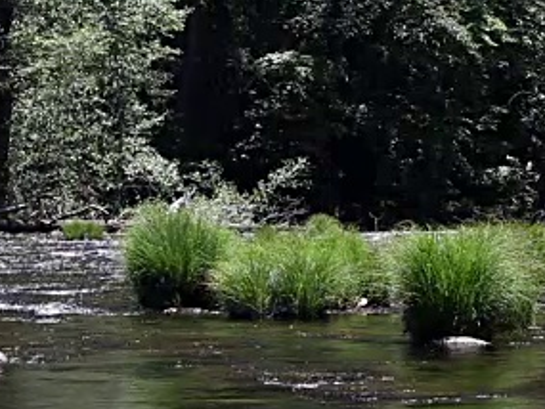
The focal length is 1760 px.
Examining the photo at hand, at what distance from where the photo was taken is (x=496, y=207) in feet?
170

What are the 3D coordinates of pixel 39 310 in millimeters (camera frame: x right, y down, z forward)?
(-2289, 1041, 17168)

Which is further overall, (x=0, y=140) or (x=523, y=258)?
(x=0, y=140)

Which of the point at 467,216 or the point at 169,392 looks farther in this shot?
the point at 467,216

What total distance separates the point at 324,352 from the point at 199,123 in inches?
1457

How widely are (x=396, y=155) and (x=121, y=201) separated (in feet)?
35.8

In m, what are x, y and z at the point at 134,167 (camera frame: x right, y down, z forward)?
(-3.26, -0.88, 41.54)

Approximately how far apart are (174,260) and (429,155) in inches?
1290

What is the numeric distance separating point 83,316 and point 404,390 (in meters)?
6.43

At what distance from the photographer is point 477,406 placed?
389 inches

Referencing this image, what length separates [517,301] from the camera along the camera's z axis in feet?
46.9

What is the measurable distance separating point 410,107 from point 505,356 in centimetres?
3741

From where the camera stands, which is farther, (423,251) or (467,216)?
(467,216)

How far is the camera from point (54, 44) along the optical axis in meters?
39.3

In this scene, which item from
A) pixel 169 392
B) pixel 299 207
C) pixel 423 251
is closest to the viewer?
pixel 169 392

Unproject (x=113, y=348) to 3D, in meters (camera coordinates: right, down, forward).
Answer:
(-1.22, 1.11, 13.46)

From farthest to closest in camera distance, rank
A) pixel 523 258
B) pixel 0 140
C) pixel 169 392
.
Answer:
pixel 0 140, pixel 523 258, pixel 169 392

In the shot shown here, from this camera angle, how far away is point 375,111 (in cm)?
4921

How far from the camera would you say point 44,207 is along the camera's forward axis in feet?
131

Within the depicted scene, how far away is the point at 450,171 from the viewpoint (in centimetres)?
5009

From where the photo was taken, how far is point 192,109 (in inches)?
1973

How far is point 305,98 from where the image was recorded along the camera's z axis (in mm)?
48432

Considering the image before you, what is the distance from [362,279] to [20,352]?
5.22 m
